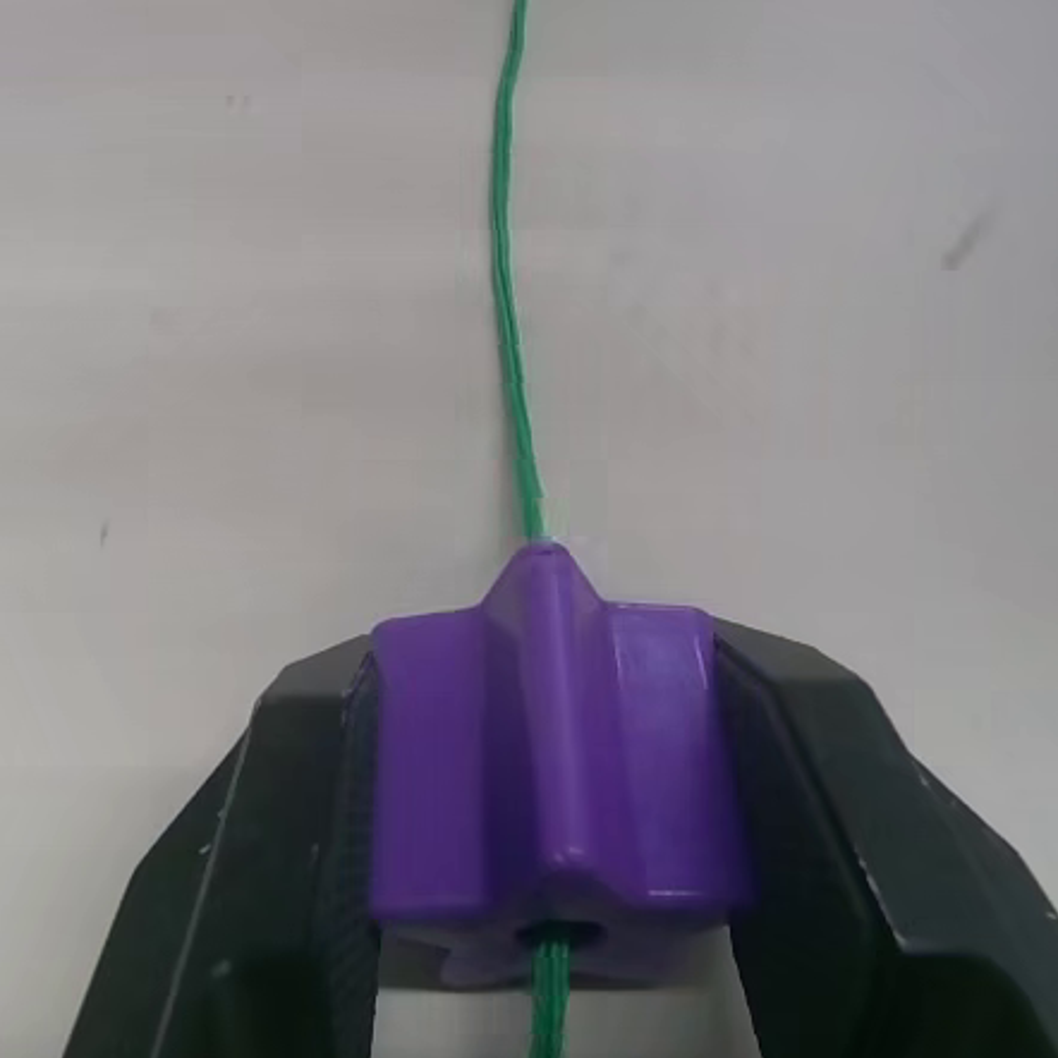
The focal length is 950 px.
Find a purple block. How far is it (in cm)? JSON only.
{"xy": [554, 788], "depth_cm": 7.1}
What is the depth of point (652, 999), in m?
0.088
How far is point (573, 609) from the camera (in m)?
0.082
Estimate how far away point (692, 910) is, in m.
0.074
